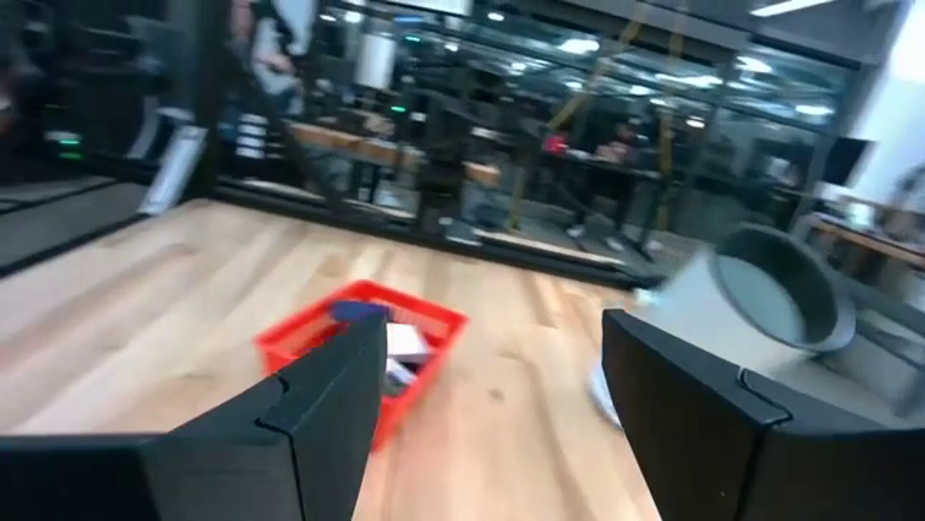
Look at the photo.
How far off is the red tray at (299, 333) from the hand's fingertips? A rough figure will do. It's 27 cm.
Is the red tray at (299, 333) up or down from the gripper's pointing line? It's down in the gripper's frame.
